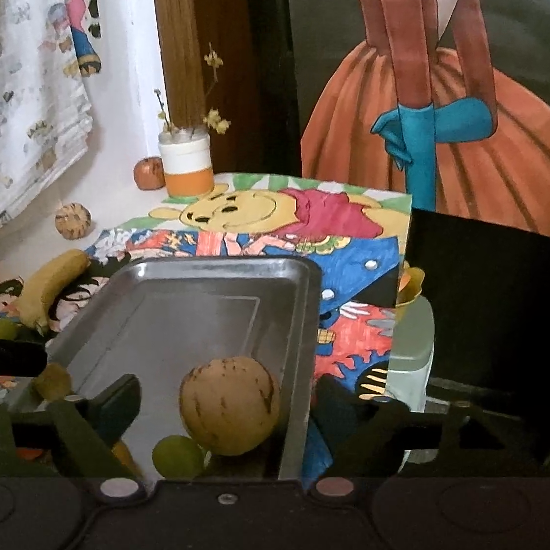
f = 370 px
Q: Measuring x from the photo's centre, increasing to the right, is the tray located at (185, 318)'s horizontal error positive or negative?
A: negative
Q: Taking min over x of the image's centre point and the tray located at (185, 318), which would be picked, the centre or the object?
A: the object
